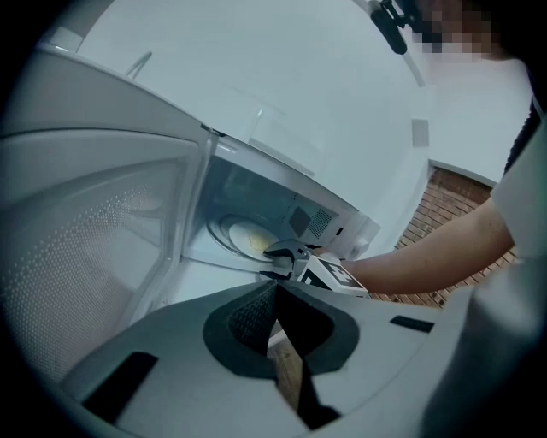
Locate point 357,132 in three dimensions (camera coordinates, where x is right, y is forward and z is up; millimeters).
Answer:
(414, 515, 432)

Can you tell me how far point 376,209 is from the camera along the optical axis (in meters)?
0.80

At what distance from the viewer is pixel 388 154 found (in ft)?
2.05

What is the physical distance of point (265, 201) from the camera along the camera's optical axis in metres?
0.48

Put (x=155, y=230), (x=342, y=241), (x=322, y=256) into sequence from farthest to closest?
(x=342, y=241)
(x=322, y=256)
(x=155, y=230)

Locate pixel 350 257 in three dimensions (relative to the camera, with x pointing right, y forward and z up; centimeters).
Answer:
(19.2, 29.3, -10.2)

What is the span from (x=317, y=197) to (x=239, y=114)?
0.42 m

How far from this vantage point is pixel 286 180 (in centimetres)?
20.1

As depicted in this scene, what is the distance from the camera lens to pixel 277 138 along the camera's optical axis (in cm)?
44.1

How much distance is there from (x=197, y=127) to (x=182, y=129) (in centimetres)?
2.5

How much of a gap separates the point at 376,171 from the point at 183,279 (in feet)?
3.27

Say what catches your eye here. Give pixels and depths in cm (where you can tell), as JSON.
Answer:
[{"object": "open door", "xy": [86, 240]}, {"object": "plate", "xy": [239, 233], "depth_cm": 31.8}]

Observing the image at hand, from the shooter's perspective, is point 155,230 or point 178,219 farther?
point 178,219

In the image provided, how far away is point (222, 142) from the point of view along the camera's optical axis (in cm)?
15.3

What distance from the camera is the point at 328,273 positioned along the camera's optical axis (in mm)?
134

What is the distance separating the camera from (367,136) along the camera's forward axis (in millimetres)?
537

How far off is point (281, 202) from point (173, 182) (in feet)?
1.32

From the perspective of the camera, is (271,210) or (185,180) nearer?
(185,180)
